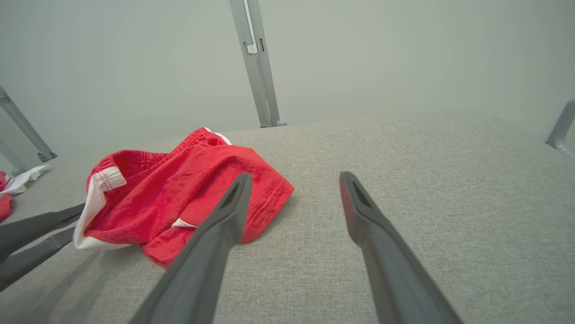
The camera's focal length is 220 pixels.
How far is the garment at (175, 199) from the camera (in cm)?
20.5
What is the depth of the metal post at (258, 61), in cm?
61.4
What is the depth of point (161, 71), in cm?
64.3
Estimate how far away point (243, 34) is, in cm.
56.8
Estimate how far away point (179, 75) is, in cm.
64.5
